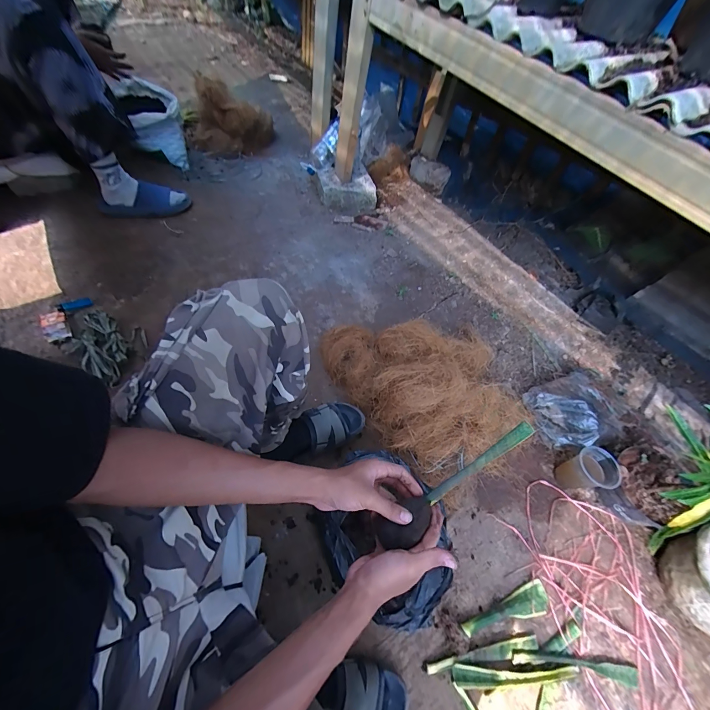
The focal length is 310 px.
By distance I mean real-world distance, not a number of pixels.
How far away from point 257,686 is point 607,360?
1128 millimetres

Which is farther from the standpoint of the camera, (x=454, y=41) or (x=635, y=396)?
(x=635, y=396)

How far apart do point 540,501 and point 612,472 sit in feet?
0.54

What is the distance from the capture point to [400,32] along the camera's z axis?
75.8 cm

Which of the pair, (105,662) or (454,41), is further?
(454,41)

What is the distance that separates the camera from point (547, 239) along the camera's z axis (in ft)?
4.05

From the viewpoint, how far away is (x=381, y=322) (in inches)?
39.23

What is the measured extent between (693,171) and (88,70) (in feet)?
4.24

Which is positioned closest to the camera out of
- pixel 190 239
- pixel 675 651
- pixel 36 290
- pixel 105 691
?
pixel 105 691

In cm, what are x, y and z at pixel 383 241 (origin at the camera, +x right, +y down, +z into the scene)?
(10.8, -42.4, 116.8)

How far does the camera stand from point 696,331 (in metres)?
0.97

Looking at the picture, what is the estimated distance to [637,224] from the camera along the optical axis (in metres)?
1.06

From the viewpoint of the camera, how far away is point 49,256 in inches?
37.67

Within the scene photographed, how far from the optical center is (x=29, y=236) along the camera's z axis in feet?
3.26

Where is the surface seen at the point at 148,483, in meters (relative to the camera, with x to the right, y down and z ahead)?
(-0.211, 0.131, 0.320)

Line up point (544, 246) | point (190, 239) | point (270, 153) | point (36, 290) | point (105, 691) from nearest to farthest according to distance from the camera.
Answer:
point (105, 691) < point (36, 290) < point (190, 239) < point (544, 246) < point (270, 153)

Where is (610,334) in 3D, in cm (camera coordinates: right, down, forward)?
(81.6, -6.5, 100.3)

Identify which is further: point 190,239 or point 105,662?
point 190,239

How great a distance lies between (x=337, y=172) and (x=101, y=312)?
903 mm

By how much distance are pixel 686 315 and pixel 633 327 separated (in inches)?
5.14

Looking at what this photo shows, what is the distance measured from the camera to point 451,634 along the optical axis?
1.996ft

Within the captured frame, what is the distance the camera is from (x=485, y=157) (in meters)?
1.38

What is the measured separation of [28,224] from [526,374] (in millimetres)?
1640
